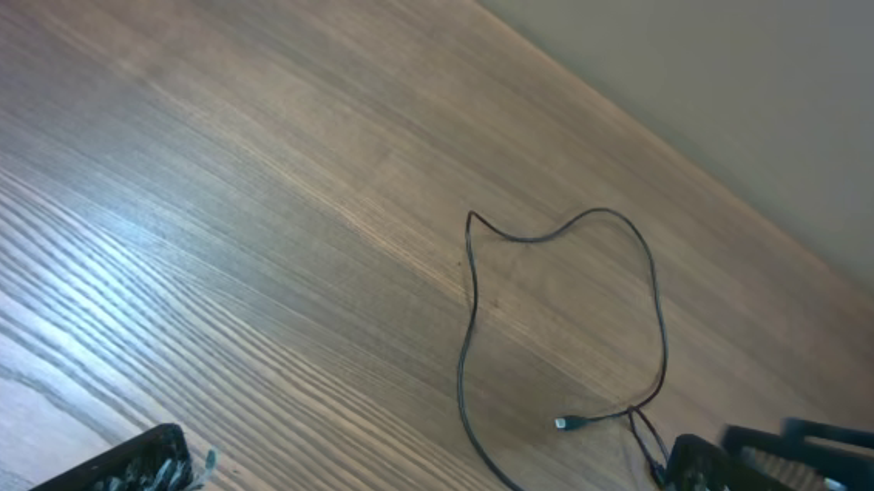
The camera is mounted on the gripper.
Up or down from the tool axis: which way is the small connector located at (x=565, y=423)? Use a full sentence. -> To aim directly at the small connector located at (x=565, y=423), the end effector must shift, in its own frame, down.
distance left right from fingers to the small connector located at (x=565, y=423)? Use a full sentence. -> The left/right displacement of the small connector located at (x=565, y=423) relative to the tool tip is 117 mm right.
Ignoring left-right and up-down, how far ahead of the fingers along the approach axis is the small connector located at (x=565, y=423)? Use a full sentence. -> Counting only the direction the gripper points, the small connector located at (x=565, y=423) is ahead of the jaw tips by 275 mm.
